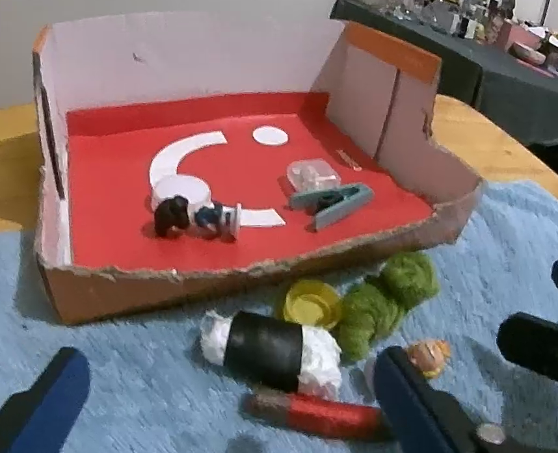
In the real scene, the red cylinder at column 314, row 413 and the red floor at column 393, row 211 are separated by 17.2 centimeters, point to point.
The red cylinder at column 314, row 413 is at a depth of 15.8 centimeters.
The nearer to the camera, of the teal clothespin at column 330, row 201 and the yellow cap at column 309, row 303, is the yellow cap.
Relative to the camera, the red floor at column 393, row 211 sits at a depth of 28.7 centimeters.
Of the spot at column 504, row 224 and the black-and-white roll at column 272, row 346, the camera is closer to the black-and-white roll at column 272, row 346.
The z-distance from the camera to the spot at column 98, row 49 is 28.1 centimeters.
The depth of the spot at column 101, row 59 is 28.7 centimeters.
From the camera's viewpoint, the closer of the spot at column 521, row 279 and the spot at column 430, row 366 is the spot at column 430, row 366.
